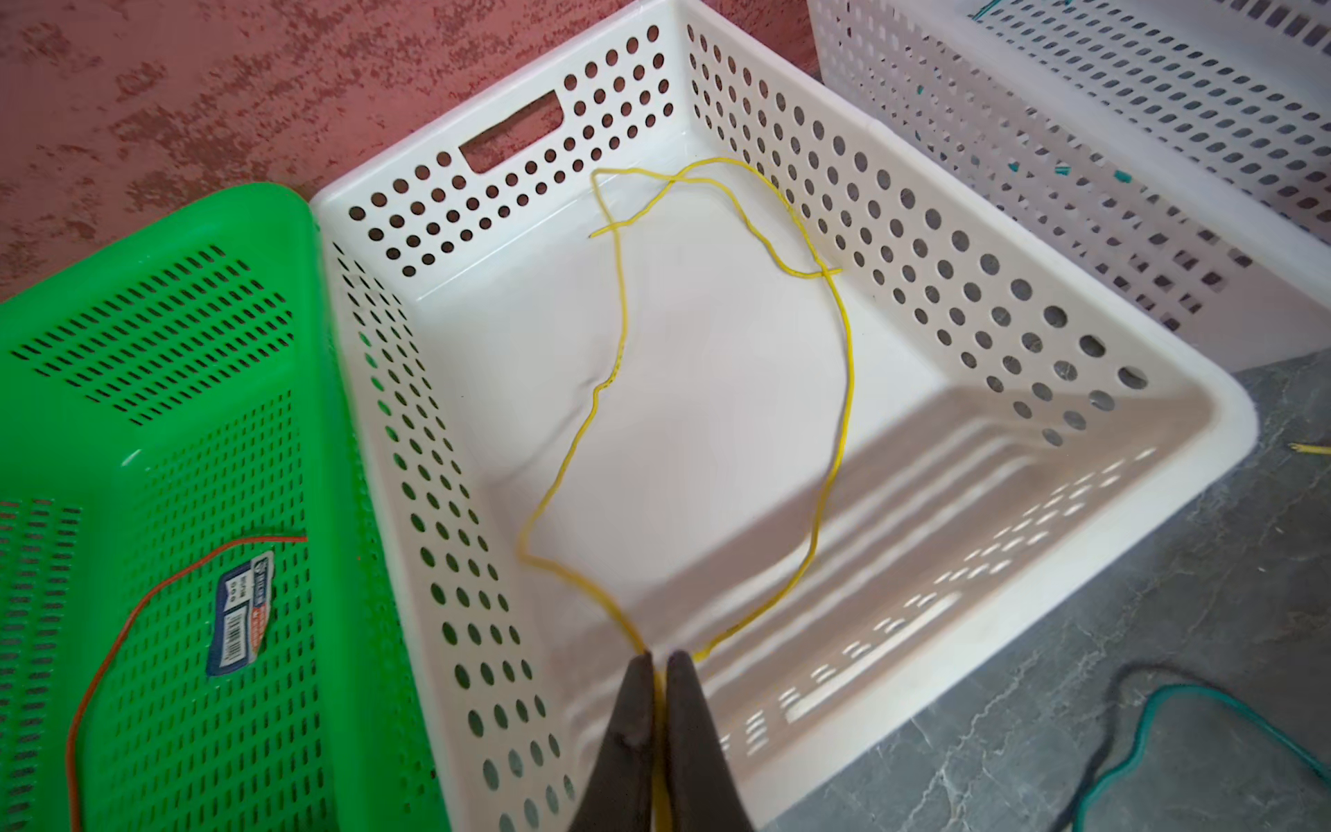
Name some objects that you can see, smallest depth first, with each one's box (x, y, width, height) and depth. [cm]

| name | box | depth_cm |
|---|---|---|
| white plastic basket | [315, 0, 940, 830] | 20.8 |
| green plastic basket | [0, 184, 448, 648] | 30.9 |

